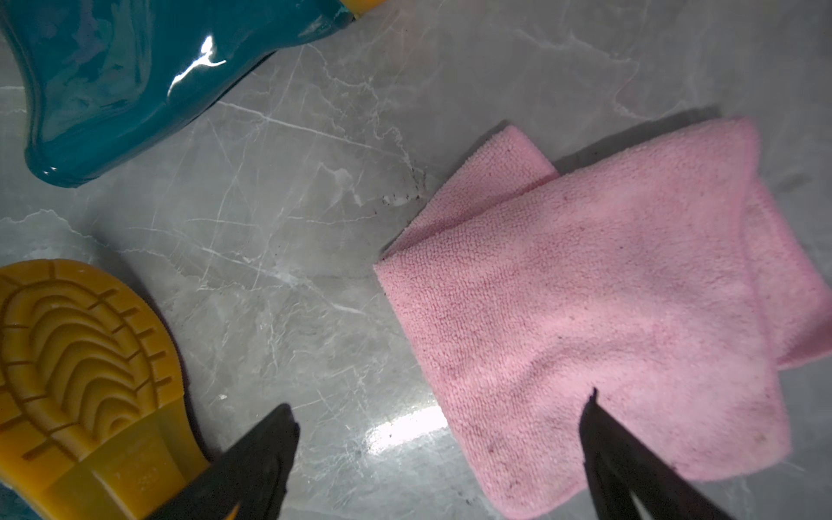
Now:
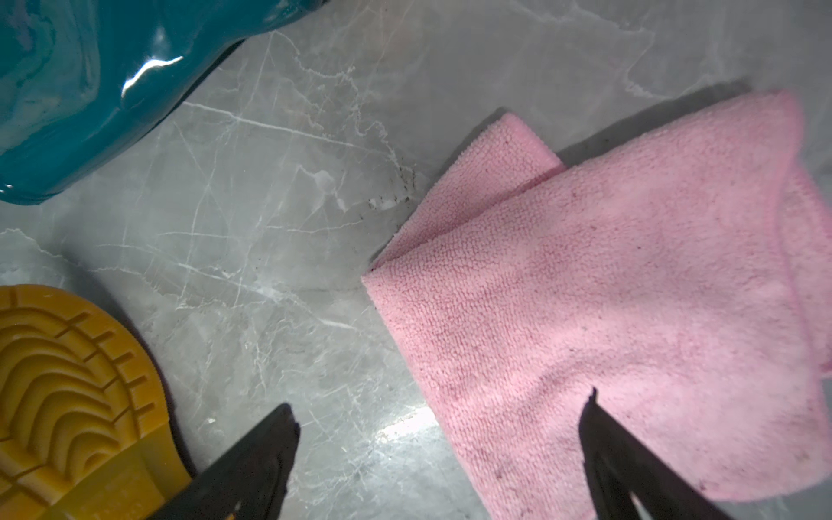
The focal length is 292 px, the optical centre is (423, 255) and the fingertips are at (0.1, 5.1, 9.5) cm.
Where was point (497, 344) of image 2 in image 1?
[494, 330]
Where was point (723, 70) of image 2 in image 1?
[697, 97]
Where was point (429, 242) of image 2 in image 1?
[437, 235]
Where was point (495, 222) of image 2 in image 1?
[495, 219]
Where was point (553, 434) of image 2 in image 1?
[541, 414]
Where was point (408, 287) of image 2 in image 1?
[416, 274]
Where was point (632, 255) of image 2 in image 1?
[615, 254]
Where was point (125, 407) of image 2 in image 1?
[146, 378]
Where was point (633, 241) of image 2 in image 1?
[616, 241]
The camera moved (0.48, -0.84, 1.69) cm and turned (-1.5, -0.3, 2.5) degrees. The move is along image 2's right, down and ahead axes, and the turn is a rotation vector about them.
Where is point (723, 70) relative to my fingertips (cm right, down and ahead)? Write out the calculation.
Match in image 1: (697, 97)
Lens distortion: small
With the camera's turn undone = (697, 97) rotated by (1.5, 0.3, -2.5) degrees = (697, 74)
Shift in x = 697 - 723 = -26 px
Pixels from centre = 697 - 423 = 274 px
Depth = (focal length * move right - pixels from centre * move ahead) / shift = (292 * 0.48 - 274 * 1.69) / (-26) = (140.16 - 463.06) / (-26) = -322.9 / (-26) = 12.4 cm
Right of the camera ~ 12.8 cm
Down from the camera ~ -7.4 cm
Offset = (right, down, depth) - fingertips = (12.8, -7.4, 12.4) - (0.1, 5.1, 9.5) = (12.7, -12.5, 2.9) cm
Between the fingers? no
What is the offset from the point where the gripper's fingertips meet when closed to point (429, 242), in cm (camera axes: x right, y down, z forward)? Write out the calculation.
Match in image 1: (437, 235)
Lens distortion: small
With the camera's turn undone = (437, 235) rotated by (1.5, 0.3, -2.5) degrees = (438, 227)
Shift in y = 227 - 242 = -15 px
Pixels from centre = 227 - 255 = -28 px
Depth = (focal length * move down - pixels from centre * move ahead) / shift = (292 * (-0.84) - (-28) * 1.69) / (-15) = (-245.28 - (-47.32)) / (-15) = -197.96 / (-15) = 13.2 cm
Right of the camera = (x - centre x) * depth / focal length = (429 - 423) * 13.2 / 292 = 0.3 cm
Down from the camera = (y - centre y) * depth / focal length = (242 - 255) * 13.2 / 292 = -0.6 cm
Offset = (right, down, depth) - fingertips = (0.3, -0.6, 13.2) - (0.1, 5.1, 9.5) = (0.2, -5.7, 3.7) cm
Between the fingers? no
